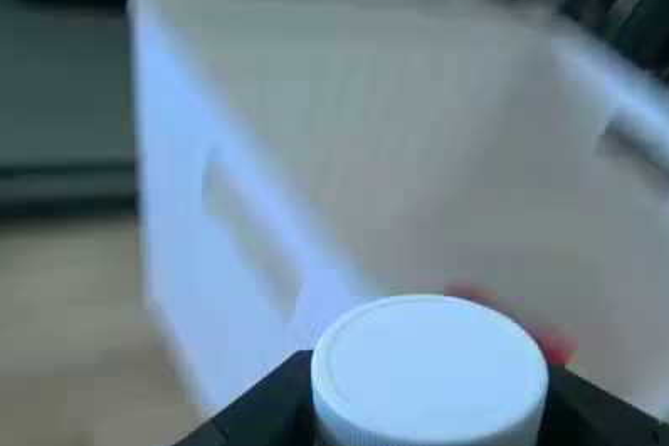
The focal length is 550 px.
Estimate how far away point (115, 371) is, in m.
0.367
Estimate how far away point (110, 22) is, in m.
2.415
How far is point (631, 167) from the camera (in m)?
0.450
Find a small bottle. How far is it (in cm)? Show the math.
Location: (427, 367)
Opposite edges: (318, 436), (535, 436)
Span in the image = 535 - 318 = 217 px
Actual span ≈ 3.1 cm
Distance from the camera = focal length × actual span / span in the image = 550 × 3.1 / 217 = 7.9 cm
